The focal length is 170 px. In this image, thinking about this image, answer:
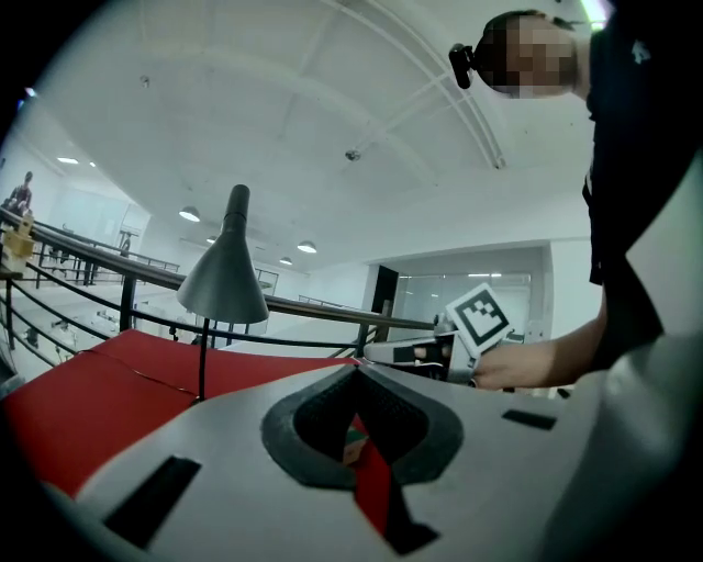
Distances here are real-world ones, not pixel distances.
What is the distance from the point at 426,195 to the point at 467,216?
3.339 feet

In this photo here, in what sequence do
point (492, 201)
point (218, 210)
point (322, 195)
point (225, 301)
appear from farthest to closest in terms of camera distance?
point (218, 210) > point (322, 195) > point (492, 201) > point (225, 301)

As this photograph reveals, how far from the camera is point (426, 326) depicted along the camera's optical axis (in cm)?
146.8

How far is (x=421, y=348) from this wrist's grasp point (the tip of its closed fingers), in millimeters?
118

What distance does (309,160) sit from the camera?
289.4 cm

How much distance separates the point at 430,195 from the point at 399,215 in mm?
771

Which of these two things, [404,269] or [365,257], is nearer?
[365,257]

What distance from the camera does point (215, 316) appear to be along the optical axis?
0.535 feet

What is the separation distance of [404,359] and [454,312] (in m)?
0.085

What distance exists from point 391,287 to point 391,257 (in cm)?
192.9

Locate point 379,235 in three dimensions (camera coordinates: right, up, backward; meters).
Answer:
(0.646, 1.068, -3.792)

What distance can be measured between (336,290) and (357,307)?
48.44 inches

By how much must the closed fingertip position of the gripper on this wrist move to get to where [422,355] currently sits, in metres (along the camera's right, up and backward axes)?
(0.080, -0.040, -0.079)

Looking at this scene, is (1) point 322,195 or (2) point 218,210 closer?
(1) point 322,195

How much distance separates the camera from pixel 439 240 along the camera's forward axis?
2.524 m

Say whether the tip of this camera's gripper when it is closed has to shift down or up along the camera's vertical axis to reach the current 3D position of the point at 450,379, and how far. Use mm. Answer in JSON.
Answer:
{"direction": "down", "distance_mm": 64}

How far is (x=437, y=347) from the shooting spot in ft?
0.609

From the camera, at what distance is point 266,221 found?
17.870 feet

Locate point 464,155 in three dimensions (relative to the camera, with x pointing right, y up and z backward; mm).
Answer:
(1806, 2028, -1989)

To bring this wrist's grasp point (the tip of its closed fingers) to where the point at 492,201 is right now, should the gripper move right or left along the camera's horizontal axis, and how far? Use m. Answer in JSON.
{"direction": "right", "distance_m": 2.043}

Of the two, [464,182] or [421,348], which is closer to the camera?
[421,348]

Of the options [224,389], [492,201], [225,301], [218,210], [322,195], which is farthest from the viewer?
[218,210]

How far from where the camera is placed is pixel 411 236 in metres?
3.036

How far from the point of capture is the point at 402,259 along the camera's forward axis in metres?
3.339

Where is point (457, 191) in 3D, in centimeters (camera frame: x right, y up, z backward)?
(180.1, 152.9, -235.6)

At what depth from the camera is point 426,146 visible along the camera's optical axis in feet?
6.902

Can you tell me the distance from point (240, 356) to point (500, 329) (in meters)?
0.864
